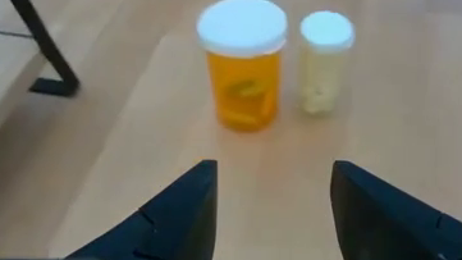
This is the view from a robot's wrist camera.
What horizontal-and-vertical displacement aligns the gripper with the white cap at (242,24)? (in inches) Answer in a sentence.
Relative to where the gripper currently aims, the white cap at (242,24) lies 0.3 inches left and 1.0 inches up.
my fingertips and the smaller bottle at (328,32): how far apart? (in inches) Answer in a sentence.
The straight-line distance between the gripper tips and the smaller bottle at (328,32) is 4.8 inches.
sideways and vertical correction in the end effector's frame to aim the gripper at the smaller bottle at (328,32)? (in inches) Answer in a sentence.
To center the smaller bottle at (328,32) on the tool axis, the gripper moves 1.4 inches right and 0.9 inches up.
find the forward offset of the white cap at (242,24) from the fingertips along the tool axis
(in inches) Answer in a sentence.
The white cap at (242,24) lies ahead of the gripper tips, along the gripper axis, by 4.4 inches.
